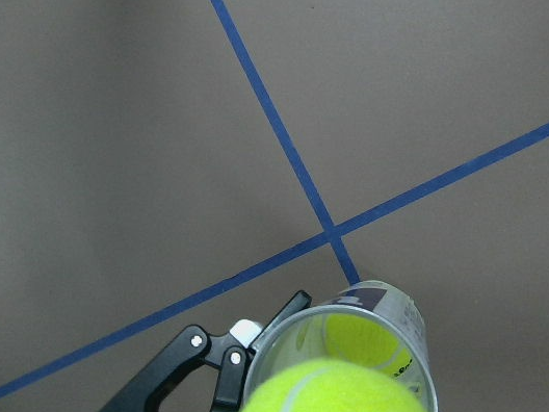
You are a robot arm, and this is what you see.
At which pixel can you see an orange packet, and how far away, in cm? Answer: I don't see the orange packet anywhere in the frame.
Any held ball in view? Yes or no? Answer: yes
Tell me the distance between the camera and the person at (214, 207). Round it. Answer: I'd need a view that shows the person, and this one doesn't.
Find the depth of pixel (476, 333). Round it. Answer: 37 cm.
